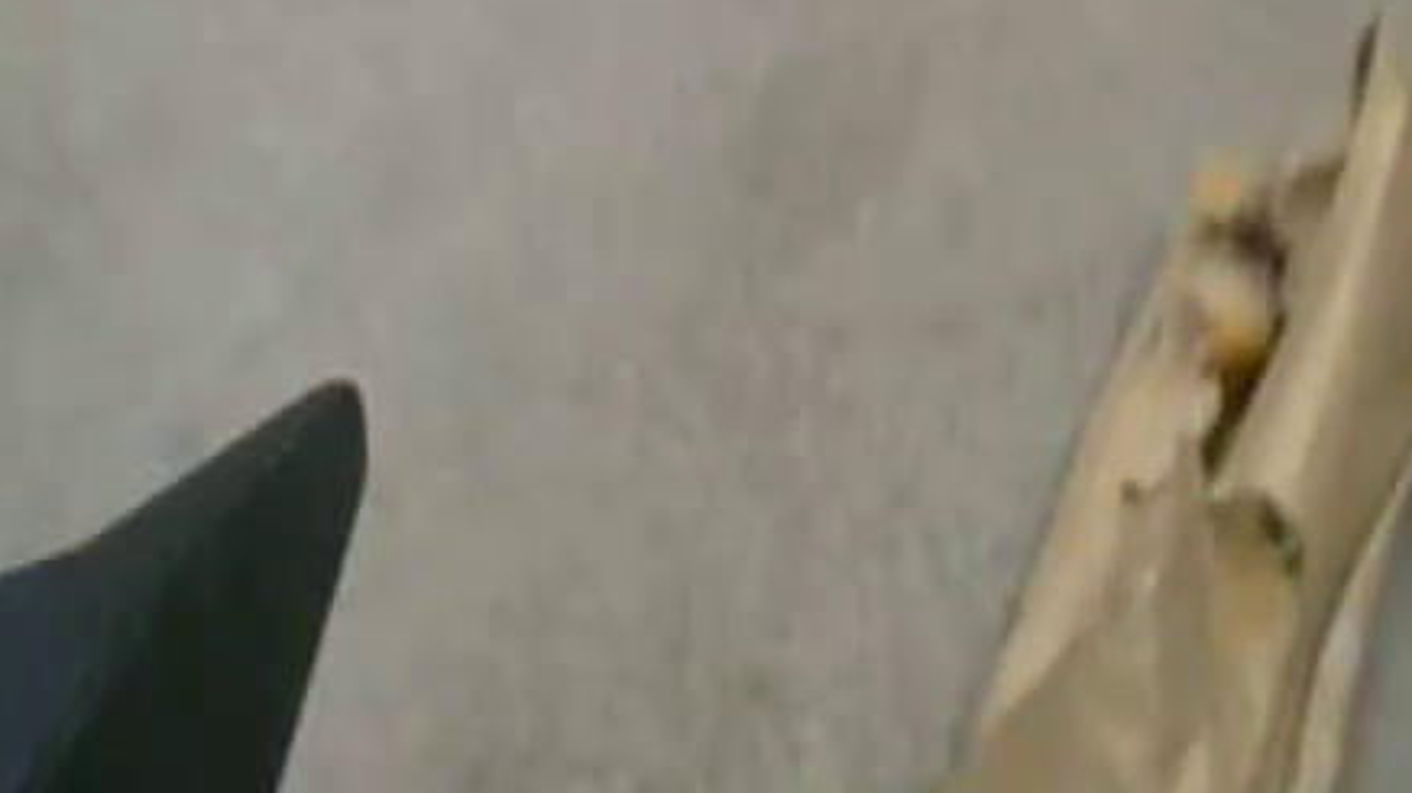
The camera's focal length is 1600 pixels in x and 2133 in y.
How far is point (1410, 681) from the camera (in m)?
0.315
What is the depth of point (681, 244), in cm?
38.7
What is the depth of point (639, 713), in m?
0.311
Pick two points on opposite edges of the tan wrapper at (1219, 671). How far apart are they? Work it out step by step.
Physical size ≈ 6.2 cm
Edge pixels: (1018, 597), (1349, 719)
Size in the image = √((1349 - 1018)² + (719 - 597)²) = 353 px
